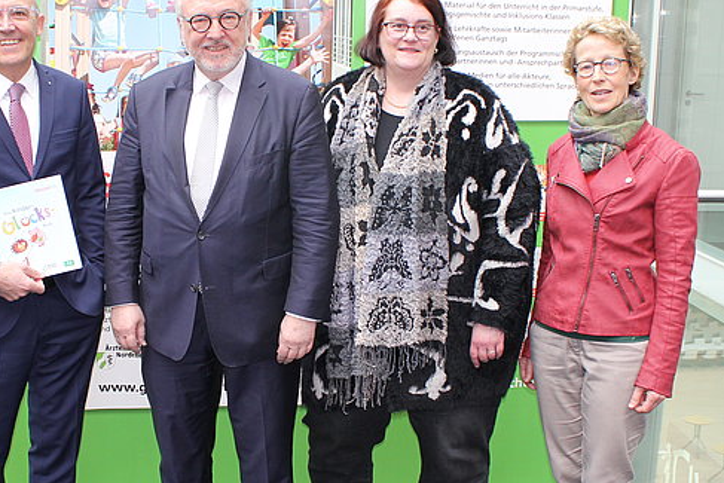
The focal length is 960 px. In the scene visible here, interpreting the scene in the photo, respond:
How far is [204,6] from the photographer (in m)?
2.32

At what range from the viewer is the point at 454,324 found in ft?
8.59

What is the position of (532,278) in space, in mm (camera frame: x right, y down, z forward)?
(463, 102, 2688)

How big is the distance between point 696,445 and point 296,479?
282 cm

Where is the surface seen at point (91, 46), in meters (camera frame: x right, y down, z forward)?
(-0.85, -0.61, 2.98)

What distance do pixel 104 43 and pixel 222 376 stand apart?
1150 mm

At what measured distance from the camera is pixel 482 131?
2.55 metres

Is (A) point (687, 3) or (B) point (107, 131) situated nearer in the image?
(B) point (107, 131)

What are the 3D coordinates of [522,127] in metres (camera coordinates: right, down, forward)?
(0.53, -0.38, 3.26)

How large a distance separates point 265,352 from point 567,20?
60.9 inches

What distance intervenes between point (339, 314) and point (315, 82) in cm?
89

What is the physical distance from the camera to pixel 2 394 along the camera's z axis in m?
2.40

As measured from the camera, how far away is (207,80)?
8.06 ft

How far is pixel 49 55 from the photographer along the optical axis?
118 inches

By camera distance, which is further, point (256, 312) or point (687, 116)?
point (687, 116)

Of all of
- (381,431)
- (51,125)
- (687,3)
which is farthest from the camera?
(687,3)

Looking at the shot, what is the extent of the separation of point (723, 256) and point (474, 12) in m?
4.25

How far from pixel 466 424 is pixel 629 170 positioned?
0.83 metres

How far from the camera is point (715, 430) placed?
572cm

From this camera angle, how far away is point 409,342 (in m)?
2.59

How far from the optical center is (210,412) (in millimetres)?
2578

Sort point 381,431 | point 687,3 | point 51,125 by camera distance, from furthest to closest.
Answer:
point 687,3, point 381,431, point 51,125

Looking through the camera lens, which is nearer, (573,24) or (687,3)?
(573,24)
